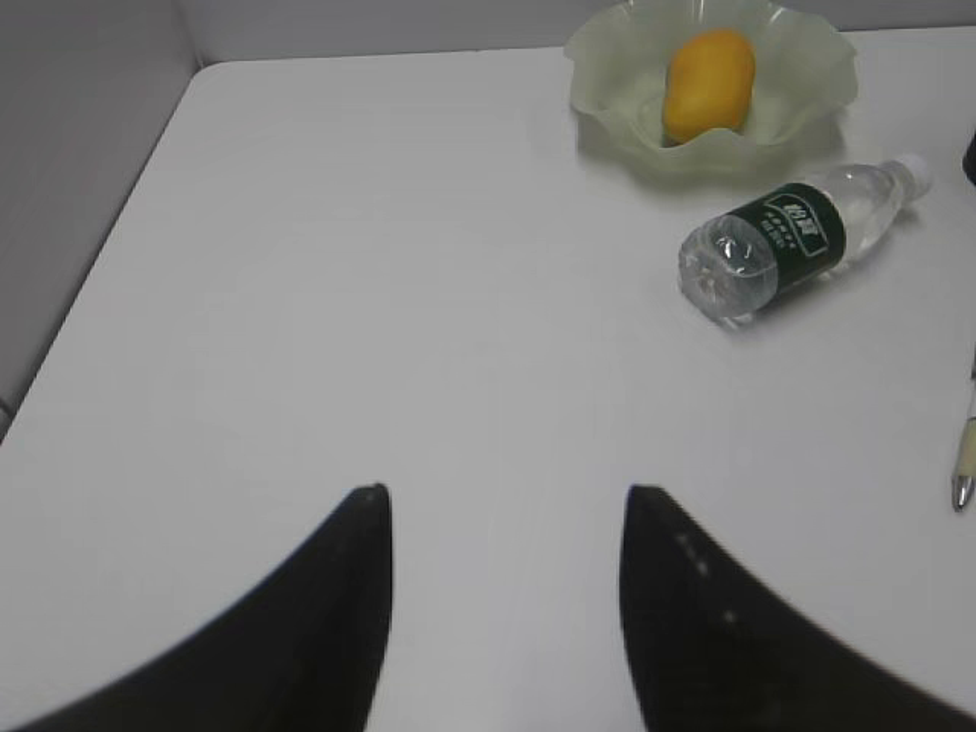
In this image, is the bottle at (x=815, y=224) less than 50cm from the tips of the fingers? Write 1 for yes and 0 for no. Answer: 1
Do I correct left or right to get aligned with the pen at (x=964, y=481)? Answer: Going by the photo, right.
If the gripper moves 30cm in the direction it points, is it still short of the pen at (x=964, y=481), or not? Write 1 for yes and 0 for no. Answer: 0
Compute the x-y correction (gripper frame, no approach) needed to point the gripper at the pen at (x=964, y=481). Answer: Go 22.3cm to the right and 11.8cm down.
